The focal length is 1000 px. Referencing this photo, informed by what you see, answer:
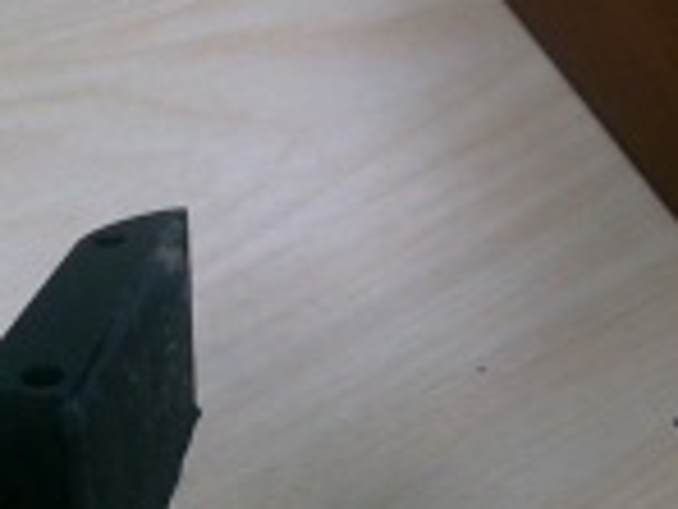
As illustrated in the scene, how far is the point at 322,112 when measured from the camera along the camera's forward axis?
0.166 metres

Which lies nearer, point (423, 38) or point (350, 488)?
point (350, 488)

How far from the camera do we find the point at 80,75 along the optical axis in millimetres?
165

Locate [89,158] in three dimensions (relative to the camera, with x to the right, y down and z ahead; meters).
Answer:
(-0.039, -0.015, 0.158)

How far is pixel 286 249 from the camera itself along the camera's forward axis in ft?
0.500

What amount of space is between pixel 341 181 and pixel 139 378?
8.4 cm

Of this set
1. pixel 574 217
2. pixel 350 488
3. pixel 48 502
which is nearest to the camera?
pixel 48 502

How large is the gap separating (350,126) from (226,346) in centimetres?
4.4

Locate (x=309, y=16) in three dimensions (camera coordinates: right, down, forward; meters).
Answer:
(-0.005, -0.042, 0.175)

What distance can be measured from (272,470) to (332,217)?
4.1 cm

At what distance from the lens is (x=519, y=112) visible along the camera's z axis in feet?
0.556

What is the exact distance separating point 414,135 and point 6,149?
0.065 meters

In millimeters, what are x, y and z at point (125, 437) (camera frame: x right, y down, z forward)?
(-16, 14, 77)

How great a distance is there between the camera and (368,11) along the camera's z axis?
0.177 metres

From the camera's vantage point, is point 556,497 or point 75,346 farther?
point 556,497

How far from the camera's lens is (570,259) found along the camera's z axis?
15.6 cm

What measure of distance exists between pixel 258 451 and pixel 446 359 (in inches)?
1.20

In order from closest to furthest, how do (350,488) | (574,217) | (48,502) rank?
(48,502), (350,488), (574,217)

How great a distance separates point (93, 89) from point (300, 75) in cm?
3.4

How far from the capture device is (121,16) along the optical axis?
0.172 metres

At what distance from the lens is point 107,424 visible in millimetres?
73

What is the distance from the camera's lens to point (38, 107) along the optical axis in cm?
16.1
